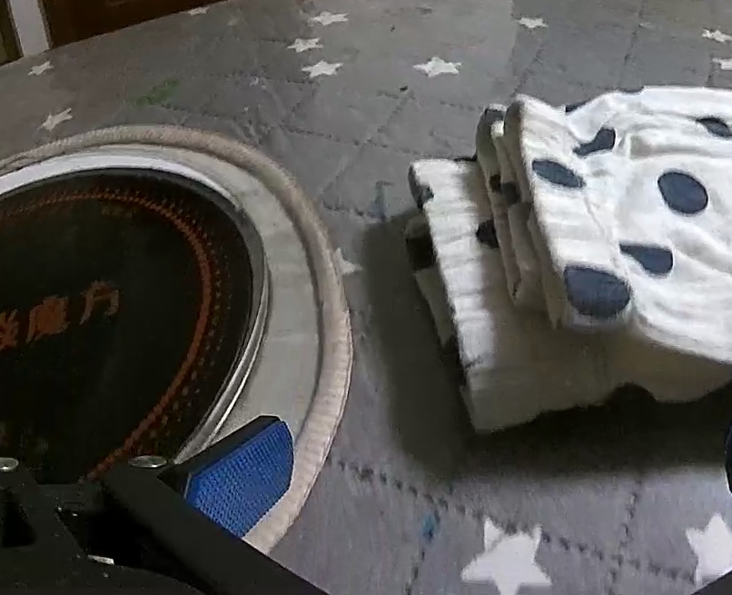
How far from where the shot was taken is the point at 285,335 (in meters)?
0.239

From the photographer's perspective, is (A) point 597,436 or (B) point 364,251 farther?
(B) point 364,251

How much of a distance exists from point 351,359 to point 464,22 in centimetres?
30.2

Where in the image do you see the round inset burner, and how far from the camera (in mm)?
[43, 312], 264 mm

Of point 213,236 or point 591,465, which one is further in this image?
point 213,236

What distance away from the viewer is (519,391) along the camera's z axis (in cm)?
18.3

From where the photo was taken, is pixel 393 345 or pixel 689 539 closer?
pixel 689 539

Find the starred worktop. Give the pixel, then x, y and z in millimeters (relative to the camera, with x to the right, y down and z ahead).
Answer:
(415, 57), at (26, -144, 392)

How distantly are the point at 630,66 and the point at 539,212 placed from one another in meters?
0.232

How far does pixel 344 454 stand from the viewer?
0.198 metres

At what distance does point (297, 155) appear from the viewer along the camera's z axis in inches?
12.67

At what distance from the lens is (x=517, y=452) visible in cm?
19.1

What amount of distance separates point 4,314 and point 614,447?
247mm

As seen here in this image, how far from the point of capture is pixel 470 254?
21.6 cm

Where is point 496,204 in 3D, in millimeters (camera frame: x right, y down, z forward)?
(44, -31, 226)

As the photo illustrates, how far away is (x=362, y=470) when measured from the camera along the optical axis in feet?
0.633

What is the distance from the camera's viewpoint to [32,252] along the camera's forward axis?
0.294 meters

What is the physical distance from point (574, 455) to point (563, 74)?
253mm

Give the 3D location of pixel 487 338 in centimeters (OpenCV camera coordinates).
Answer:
(3.4, 1.2, 18.9)
